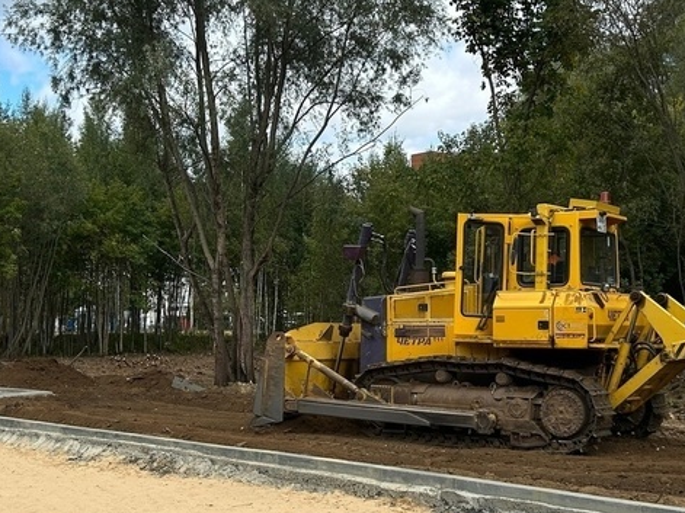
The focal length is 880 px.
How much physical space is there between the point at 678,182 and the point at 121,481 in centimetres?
1363

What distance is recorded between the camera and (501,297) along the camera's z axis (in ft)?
31.4

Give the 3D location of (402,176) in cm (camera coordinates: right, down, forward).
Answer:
(178, -238, 2623)

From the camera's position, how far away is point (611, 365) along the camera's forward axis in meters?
9.45

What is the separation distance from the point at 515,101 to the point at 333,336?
28.7 ft

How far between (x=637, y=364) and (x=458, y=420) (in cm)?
202

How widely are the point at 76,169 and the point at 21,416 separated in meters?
14.2

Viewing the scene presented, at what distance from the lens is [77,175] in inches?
1019

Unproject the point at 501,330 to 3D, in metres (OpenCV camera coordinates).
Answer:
(1.72, 0.81, 9.47)

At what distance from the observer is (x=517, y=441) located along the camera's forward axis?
9.38 m

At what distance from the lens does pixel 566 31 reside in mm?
16892

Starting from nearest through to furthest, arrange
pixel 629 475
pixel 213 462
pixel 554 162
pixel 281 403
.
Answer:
pixel 629 475 → pixel 213 462 → pixel 281 403 → pixel 554 162

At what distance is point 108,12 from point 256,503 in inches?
521

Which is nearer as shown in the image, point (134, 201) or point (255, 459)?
point (255, 459)

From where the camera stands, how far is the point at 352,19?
17652mm

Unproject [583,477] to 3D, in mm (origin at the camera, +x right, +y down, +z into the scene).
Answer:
(2099, 1922, 7493)

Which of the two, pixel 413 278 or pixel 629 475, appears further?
pixel 413 278

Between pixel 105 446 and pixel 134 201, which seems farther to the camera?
pixel 134 201

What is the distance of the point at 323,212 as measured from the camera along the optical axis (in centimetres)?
2580

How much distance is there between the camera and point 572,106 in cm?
1797

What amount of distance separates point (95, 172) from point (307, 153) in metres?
13.4

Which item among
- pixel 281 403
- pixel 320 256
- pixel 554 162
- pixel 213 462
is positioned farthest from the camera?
pixel 320 256

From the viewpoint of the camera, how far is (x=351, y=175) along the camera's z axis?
27.6 metres
